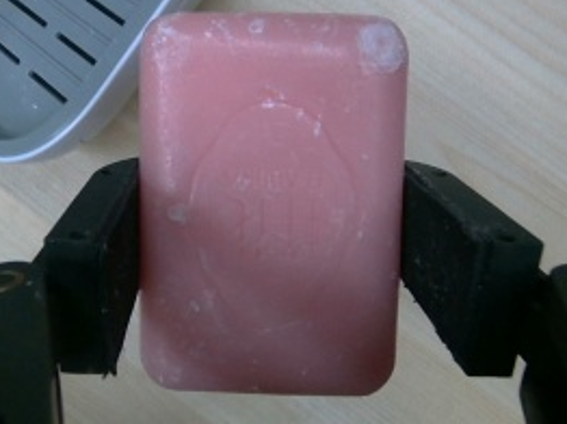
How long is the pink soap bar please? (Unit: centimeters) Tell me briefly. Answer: The true length of the pink soap bar, not its pixel size, is 7.0 centimeters.
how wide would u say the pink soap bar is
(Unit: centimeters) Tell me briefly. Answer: To grasp the pink soap bar, the gripper must open about 4.8 centimeters.
